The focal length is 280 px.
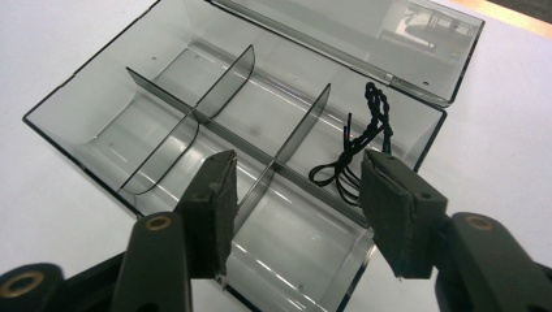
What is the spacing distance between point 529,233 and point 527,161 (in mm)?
44

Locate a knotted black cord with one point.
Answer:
(357, 139)

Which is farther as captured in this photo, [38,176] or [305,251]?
[38,176]

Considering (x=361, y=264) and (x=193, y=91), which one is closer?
(x=361, y=264)

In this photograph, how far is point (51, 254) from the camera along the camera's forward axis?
0.539 feet

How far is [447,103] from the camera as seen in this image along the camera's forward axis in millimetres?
139

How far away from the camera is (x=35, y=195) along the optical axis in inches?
7.05

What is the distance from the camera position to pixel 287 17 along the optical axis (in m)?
0.228

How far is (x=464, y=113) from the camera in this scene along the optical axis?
184 millimetres

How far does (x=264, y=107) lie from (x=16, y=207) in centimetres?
17.0

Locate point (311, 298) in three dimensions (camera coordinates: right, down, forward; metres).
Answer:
(0.019, 0.074, 0.146)

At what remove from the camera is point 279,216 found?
16.3 cm

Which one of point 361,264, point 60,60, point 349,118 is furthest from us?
point 60,60

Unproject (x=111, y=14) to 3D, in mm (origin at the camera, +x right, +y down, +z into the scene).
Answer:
(-141, -121, 241)

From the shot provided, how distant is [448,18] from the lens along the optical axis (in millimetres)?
217

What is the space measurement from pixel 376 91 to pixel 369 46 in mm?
86

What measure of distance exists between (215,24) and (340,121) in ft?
0.424

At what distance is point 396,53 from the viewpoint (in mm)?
207
